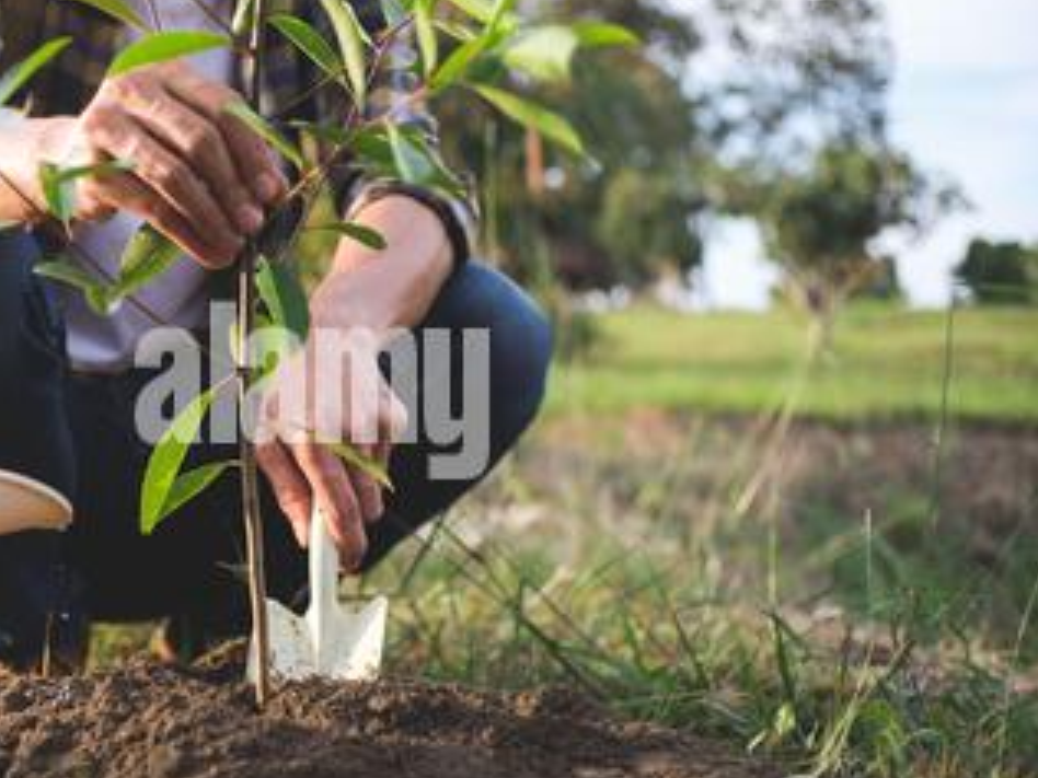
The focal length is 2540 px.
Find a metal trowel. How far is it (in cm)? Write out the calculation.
Position in the image: (323, 625)
Opposite edges: (316, 674), (320, 510)
Size in pixels = sqrt((320 - 316)**2 + (674 - 510)**2) = 164 px
True size ~ 13.2 cm
Distance = focal length * true size / size in pixels = 2540 * 13.2 / 164 = 204.4 cm
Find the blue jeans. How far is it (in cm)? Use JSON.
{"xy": [87, 444], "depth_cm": 235.9}
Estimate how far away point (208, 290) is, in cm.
237.4
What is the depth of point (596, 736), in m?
1.91
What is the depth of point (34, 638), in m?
2.28
